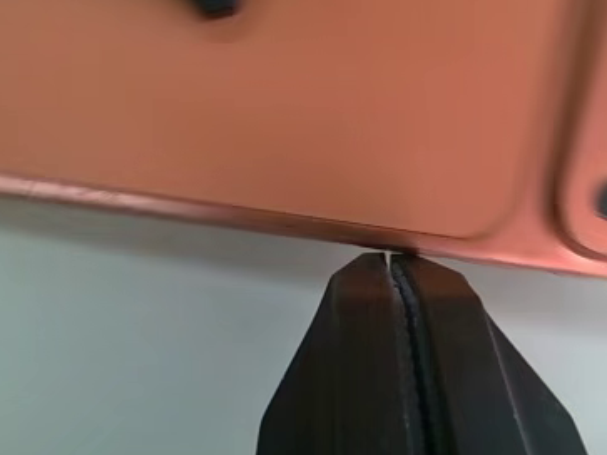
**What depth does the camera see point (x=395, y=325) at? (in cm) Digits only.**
7.2

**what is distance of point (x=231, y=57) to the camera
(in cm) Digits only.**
8.8

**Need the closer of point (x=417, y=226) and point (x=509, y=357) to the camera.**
point (x=509, y=357)

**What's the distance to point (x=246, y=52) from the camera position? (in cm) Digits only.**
8.8

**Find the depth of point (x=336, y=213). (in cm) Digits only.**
9.4

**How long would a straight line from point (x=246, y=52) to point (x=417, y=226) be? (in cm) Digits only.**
3.5

